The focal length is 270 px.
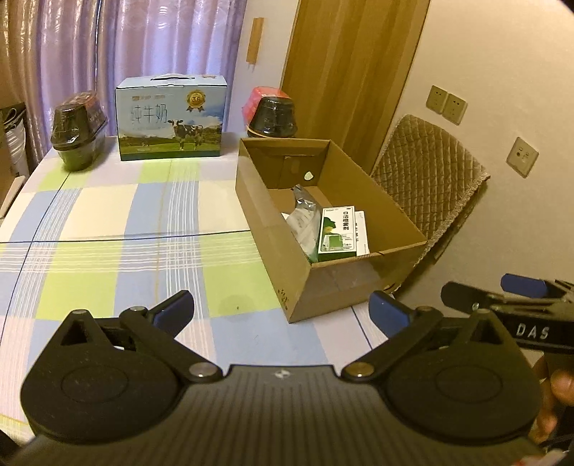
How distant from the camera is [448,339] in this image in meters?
0.08

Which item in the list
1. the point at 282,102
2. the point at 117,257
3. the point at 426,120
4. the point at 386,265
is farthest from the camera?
the point at 426,120

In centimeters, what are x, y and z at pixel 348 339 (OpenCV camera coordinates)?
(9.9, 16.6, 37.0)

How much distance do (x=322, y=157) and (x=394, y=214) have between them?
243 mm

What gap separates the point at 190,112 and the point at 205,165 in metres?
0.14

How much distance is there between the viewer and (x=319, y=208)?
1.514 feet

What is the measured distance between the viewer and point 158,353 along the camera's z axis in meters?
0.07

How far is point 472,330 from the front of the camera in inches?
2.71

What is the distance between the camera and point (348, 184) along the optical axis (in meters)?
0.55

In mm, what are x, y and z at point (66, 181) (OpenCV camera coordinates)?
(-535, -117, 498)

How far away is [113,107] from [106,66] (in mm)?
268

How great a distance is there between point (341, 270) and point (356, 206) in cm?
25.0

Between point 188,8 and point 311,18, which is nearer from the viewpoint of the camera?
point 311,18

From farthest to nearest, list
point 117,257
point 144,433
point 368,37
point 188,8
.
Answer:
point 188,8
point 368,37
point 117,257
point 144,433

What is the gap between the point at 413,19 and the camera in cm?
67.6

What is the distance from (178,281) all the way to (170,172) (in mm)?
319

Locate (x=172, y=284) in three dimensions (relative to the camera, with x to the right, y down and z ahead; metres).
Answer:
(-0.170, 0.086, 0.386)

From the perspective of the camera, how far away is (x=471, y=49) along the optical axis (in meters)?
0.56

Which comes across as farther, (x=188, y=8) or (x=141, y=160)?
(x=188, y=8)

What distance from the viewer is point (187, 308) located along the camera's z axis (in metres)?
0.12

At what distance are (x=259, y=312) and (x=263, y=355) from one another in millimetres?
68

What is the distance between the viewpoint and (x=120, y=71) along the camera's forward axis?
111.0 centimetres
